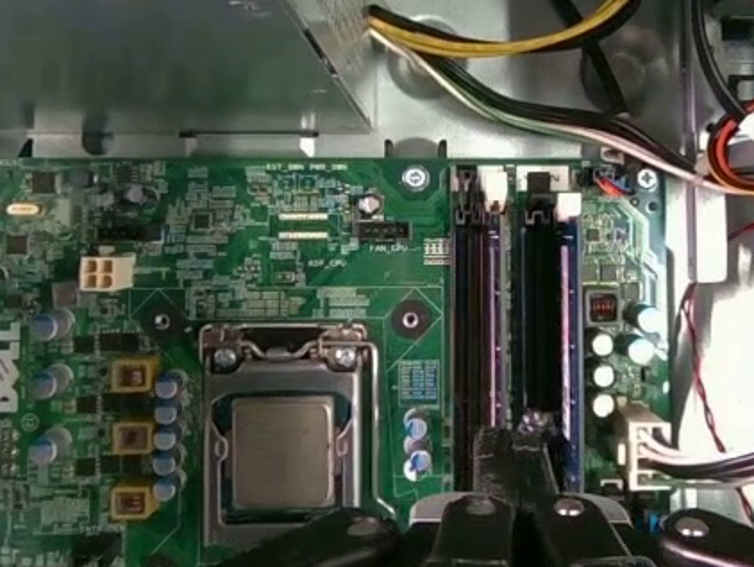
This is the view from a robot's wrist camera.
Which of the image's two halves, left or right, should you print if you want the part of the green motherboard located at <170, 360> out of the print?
Right.

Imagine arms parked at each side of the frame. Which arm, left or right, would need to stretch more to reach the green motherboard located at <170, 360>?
Right.

